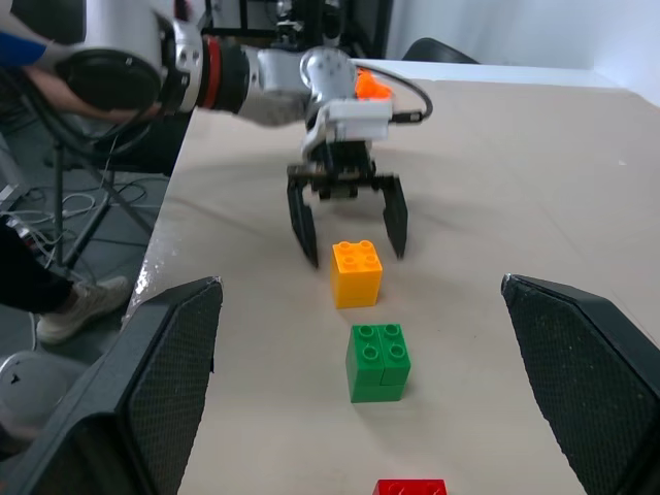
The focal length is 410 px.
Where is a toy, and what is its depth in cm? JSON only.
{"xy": [376, 355], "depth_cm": 22.6}
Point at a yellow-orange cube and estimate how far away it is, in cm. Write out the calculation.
Pixel: (356, 263)
Edges: (356, 243), (356, 306)
Apparent size = 306 - 243 = 63 px
Real size ~ 4.6 cm
Depth = focal length * real size / apparent size = 410 * 4.6 / 63 = 29.9 cm
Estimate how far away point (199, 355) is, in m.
0.082
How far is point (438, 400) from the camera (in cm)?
25.1
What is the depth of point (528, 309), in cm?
8.9
